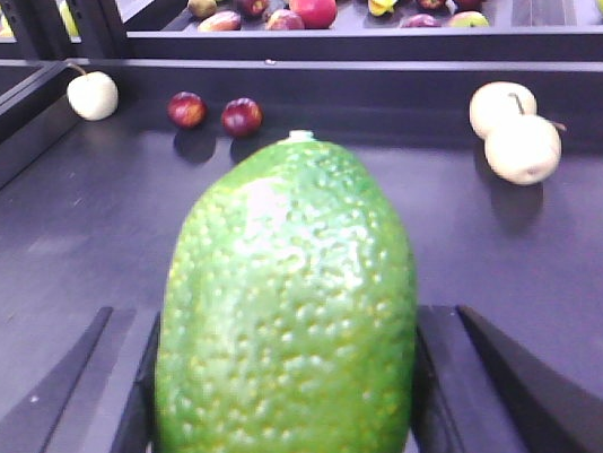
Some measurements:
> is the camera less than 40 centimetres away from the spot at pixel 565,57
Nope.
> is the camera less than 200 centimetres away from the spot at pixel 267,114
Yep.
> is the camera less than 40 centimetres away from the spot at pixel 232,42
Nope.
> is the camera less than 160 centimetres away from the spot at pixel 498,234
Yep.
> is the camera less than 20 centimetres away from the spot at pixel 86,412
Yep.
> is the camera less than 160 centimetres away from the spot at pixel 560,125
Yep.
